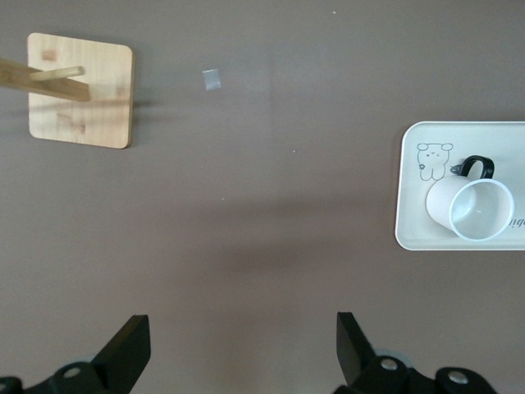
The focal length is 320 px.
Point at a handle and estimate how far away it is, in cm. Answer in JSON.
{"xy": [487, 172], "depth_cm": 46.0}
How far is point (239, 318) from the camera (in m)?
0.58
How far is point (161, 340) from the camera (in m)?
0.59
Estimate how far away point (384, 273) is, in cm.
56.8
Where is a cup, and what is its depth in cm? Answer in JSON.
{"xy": [472, 208], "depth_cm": 54.5}
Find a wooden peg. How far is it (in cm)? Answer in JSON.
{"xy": [15, 75], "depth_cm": 35.0}
